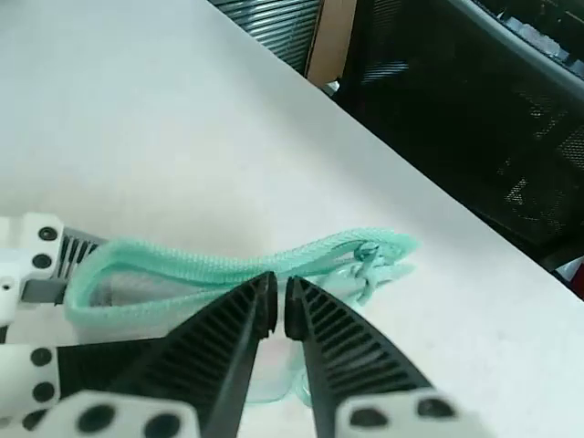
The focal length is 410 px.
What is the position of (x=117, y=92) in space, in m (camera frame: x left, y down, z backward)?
(0.182, -0.130, -0.448)

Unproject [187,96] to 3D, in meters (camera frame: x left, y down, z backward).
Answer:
(0.114, -0.135, -0.478)

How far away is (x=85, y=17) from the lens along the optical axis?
491mm

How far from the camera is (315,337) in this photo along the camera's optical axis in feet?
0.34

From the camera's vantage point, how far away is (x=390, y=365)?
0.317 ft

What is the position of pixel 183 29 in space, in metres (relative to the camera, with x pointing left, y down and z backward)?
(0.133, -0.238, -0.539)

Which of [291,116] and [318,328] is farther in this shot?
[291,116]

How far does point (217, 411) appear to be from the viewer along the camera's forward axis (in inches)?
3.42

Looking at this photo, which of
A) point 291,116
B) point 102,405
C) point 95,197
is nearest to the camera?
point 102,405

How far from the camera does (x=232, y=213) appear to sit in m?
0.40

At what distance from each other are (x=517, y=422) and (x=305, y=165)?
0.32 meters

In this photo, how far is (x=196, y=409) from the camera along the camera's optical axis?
0.274 feet

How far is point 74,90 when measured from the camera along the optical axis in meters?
0.43

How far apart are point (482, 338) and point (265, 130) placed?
317 millimetres

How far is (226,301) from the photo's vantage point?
12.1cm

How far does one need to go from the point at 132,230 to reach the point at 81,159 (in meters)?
0.09

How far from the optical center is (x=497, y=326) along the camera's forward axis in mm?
417

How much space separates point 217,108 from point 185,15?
16.6cm

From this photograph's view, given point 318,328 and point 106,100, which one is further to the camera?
point 106,100

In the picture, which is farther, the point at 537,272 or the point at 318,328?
the point at 537,272

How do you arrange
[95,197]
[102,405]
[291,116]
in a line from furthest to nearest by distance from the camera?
[291,116] > [95,197] > [102,405]

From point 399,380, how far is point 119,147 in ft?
1.26

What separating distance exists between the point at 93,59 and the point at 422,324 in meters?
0.44
